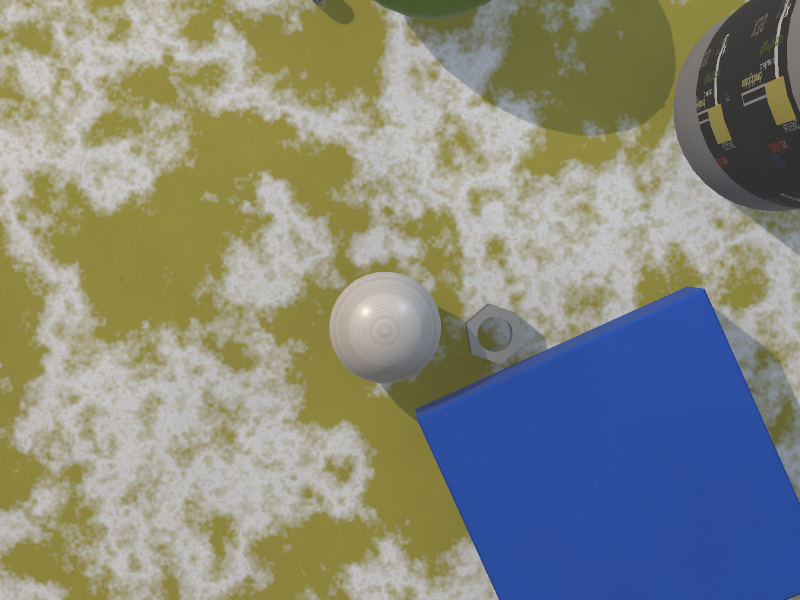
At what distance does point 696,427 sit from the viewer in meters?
0.486

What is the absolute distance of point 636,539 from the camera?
1.601 ft

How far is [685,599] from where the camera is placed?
0.489m

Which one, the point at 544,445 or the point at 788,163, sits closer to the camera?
the point at 788,163

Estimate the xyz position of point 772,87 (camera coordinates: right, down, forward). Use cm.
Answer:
(10.2, -5.8, 38.0)

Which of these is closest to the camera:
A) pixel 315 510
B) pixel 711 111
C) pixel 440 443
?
pixel 711 111

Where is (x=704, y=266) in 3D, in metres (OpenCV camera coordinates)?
(0.113, -0.012, 0.515)

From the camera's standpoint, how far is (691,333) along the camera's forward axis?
0.485 meters

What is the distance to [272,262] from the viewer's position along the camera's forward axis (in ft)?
1.689

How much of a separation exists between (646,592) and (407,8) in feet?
0.719

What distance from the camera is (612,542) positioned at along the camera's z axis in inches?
19.21

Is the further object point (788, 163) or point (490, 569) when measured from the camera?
point (490, 569)

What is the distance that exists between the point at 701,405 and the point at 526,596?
91mm

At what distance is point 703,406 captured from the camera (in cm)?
48.6

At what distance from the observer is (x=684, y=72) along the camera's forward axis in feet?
1.647

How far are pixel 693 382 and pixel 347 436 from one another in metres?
0.128

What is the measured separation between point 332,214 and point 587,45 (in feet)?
0.370
